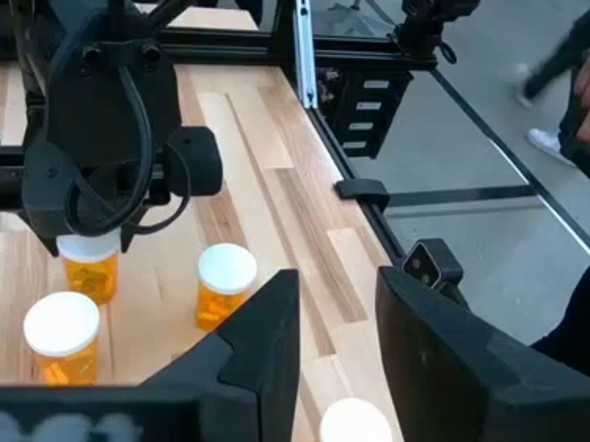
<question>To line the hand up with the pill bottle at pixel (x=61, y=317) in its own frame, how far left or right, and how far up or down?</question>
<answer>left by 16.4 centimetres / down by 12.7 centimetres</answer>
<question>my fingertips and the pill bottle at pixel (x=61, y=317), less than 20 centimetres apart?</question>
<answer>no</answer>
